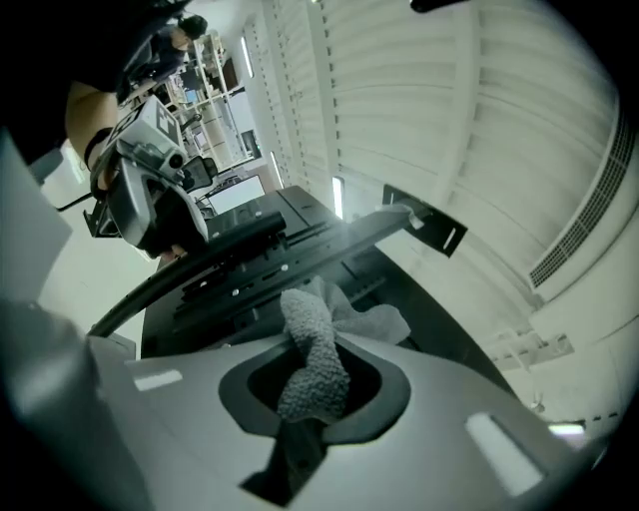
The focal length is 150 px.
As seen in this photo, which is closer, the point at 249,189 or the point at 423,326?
the point at 423,326

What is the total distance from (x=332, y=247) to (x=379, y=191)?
1.915 meters

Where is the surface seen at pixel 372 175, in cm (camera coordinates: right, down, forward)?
(68.9, -104.7, 176.7)

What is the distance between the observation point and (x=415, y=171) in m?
1.223

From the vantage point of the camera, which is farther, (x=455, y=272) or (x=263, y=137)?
(x=263, y=137)

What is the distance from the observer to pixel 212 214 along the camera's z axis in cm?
332.7

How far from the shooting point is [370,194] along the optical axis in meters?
1.983

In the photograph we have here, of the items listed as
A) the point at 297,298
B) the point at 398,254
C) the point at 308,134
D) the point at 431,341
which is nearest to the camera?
the point at 297,298

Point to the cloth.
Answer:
[315, 359]

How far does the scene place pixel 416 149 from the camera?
108.6 cm

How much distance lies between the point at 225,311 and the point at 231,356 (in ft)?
0.597

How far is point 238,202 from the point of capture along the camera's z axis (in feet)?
7.542

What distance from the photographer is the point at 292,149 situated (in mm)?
3089

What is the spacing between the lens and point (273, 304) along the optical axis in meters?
0.208

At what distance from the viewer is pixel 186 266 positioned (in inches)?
9.24

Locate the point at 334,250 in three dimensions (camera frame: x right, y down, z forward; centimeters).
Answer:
(2.5, -0.9, 25.2)

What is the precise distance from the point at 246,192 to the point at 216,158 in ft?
8.430

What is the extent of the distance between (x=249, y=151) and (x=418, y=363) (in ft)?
18.040
